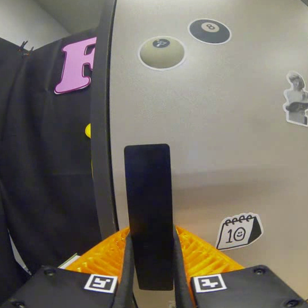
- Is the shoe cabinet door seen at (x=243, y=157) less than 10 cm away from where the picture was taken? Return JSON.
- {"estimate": false}
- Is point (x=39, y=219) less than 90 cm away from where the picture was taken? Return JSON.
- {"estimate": true}
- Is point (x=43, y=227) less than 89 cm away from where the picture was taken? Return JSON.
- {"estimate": true}
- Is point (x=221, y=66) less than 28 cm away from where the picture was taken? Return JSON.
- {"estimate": true}
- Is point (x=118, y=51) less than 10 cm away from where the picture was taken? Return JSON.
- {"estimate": false}
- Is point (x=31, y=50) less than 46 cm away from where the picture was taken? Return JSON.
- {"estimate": false}
